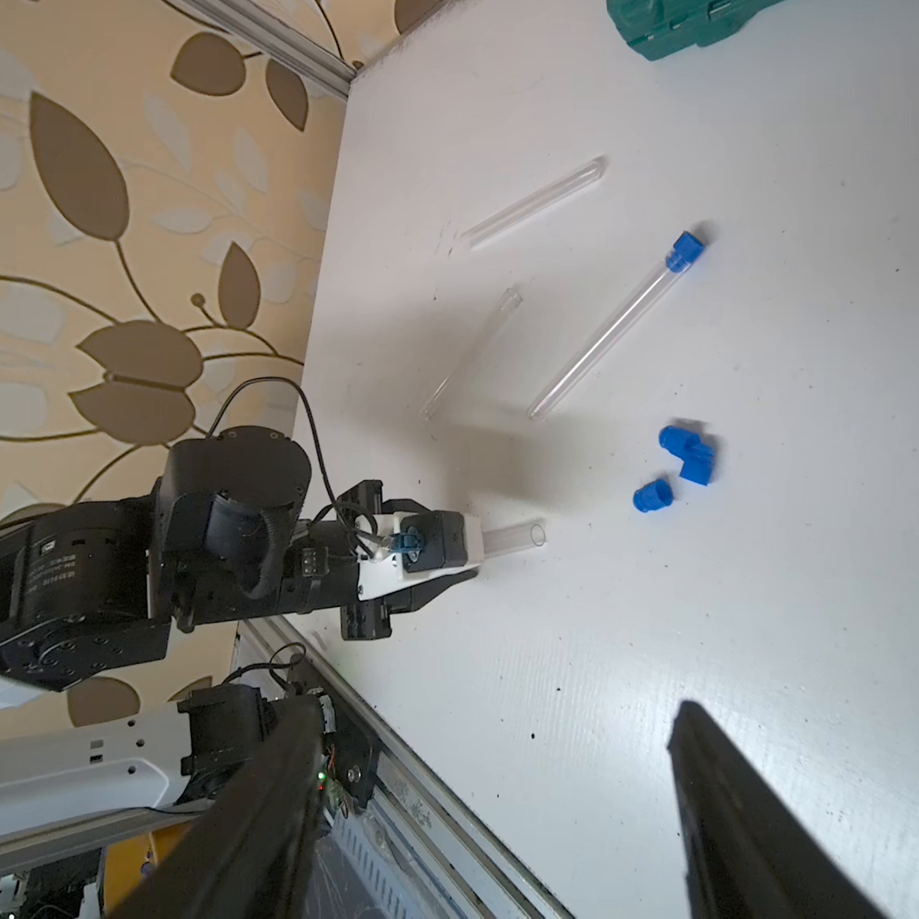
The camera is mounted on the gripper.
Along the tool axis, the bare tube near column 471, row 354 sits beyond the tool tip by 15.2 in.
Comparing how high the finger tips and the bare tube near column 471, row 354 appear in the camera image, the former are lower.
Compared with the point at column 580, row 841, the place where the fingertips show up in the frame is higher.
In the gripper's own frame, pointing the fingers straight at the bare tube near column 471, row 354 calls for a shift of 0.5 in left and 2.4 in down.
